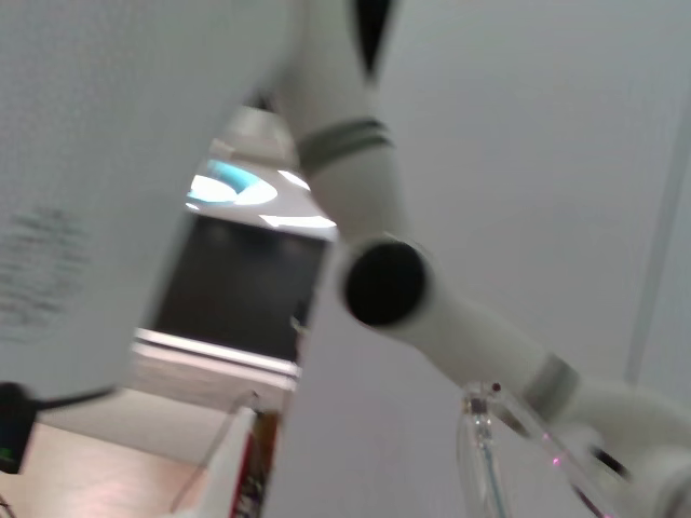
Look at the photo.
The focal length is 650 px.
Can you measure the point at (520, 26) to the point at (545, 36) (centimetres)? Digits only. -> 3.5
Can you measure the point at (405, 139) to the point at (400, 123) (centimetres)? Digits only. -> 2.4
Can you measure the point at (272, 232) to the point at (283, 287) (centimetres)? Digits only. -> 41.5
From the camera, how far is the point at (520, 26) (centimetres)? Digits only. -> 84.8
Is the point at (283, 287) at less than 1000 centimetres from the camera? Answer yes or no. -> Yes
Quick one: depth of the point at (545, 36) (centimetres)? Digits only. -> 83.8
